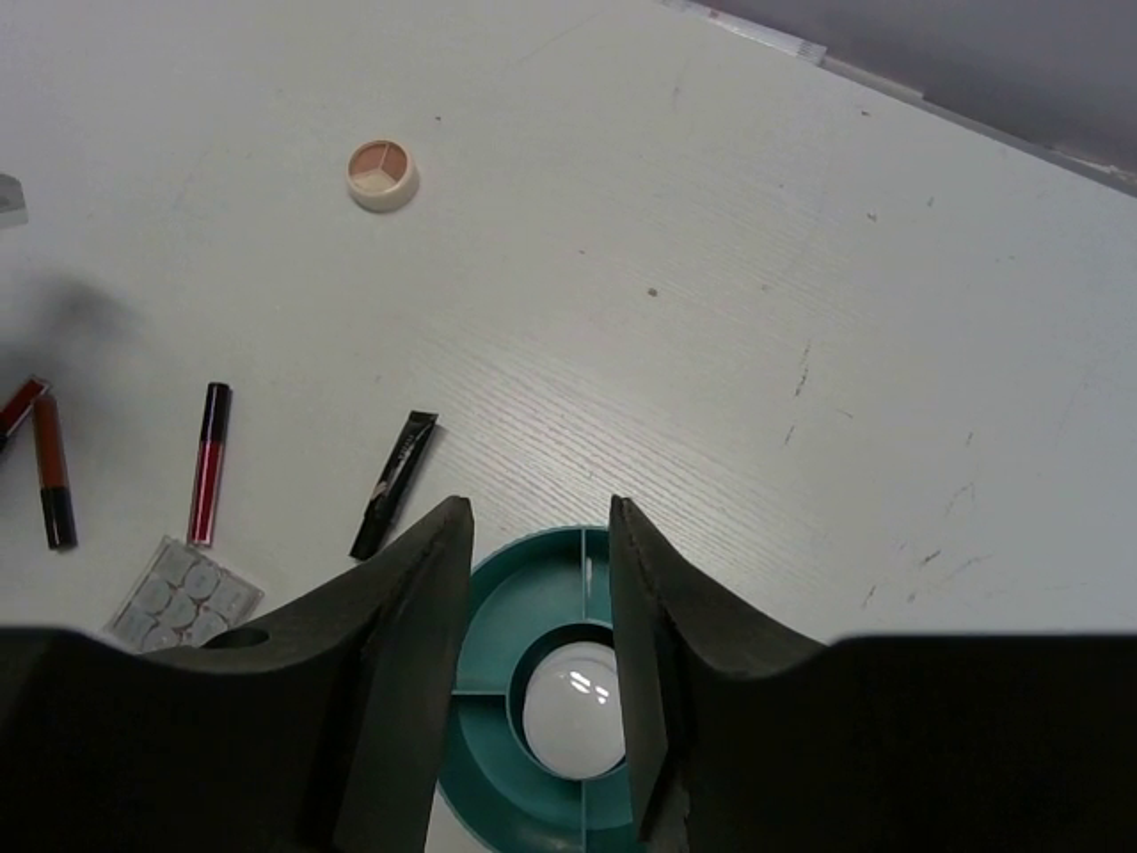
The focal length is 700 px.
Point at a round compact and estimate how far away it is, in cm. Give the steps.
Location: (381, 167)
Opposite edges: (347, 175), (418, 175)
Span in the image = 418 - 347 = 71 px
Physical span: about 5.0 cm
Depth = focal length * physical span / span in the image = 700 * 5.0 / 71 = 49.3 cm
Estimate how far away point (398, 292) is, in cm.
46.7
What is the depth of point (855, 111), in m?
0.49
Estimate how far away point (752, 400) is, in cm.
43.5
